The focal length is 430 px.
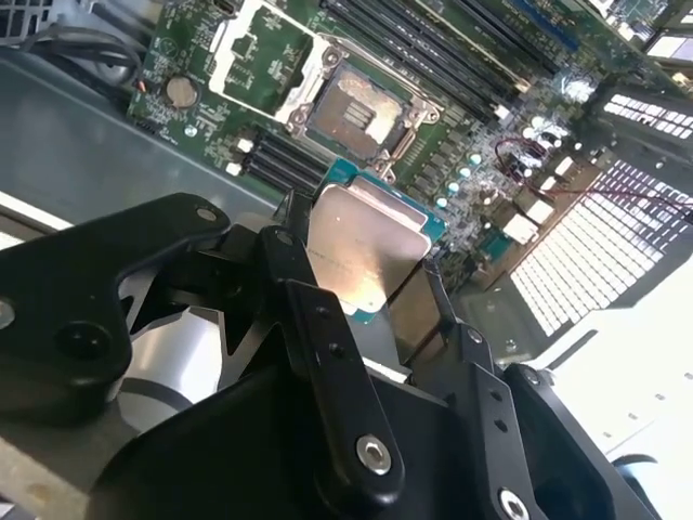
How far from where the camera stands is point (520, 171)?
0.329 m

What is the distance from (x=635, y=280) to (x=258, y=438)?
0.798ft

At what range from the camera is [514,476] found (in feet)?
0.232

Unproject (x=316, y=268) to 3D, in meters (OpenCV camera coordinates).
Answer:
(-0.010, 0.003, 0.148)

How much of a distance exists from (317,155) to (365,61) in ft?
0.244

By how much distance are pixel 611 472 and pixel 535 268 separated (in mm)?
247

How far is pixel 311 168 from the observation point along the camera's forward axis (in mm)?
328

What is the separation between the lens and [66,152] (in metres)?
0.305

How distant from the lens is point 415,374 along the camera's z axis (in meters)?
0.123

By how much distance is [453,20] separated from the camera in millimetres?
279

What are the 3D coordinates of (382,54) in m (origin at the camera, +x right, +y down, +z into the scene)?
(0.025, -0.139, 0.288)

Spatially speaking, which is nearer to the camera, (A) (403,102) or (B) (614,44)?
(B) (614,44)

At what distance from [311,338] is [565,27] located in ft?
0.932

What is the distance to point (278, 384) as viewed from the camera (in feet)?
0.253

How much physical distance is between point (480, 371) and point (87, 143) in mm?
318

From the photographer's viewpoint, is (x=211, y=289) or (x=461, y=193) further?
(x=461, y=193)

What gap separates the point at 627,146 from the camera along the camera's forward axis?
28.1 cm

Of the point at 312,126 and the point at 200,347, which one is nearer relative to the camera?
the point at 312,126

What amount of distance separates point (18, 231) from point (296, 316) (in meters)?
0.174

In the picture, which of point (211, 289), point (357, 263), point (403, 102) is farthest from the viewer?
point (403, 102)

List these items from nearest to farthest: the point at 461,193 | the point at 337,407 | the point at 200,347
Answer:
the point at 337,407 < the point at 461,193 < the point at 200,347

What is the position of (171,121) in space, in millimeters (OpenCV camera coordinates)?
(-127, -100, 311)

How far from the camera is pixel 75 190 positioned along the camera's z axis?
31.8cm
